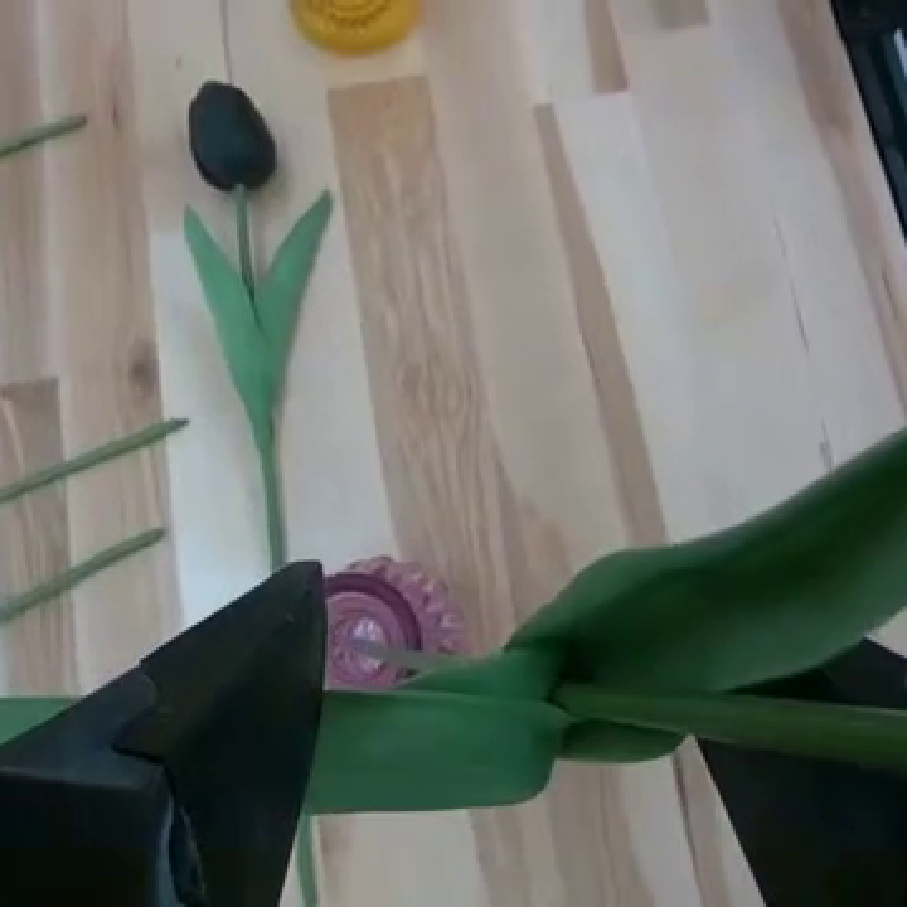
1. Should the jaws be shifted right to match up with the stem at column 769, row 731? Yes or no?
Yes
